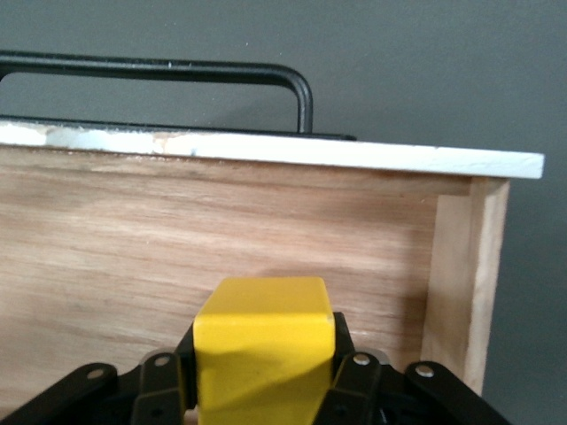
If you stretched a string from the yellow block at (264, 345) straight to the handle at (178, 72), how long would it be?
4.9 inches
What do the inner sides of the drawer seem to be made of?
They seem to be made of light-colored wood.
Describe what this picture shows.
A black gripper with a yellow block at its center is over an open wooden drawer that has a white front edge and a black handle, against a plain grey surface.
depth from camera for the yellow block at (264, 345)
4.8 inches
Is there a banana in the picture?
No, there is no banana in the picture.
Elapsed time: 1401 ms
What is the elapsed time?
The elapsed time is 1401 ms.
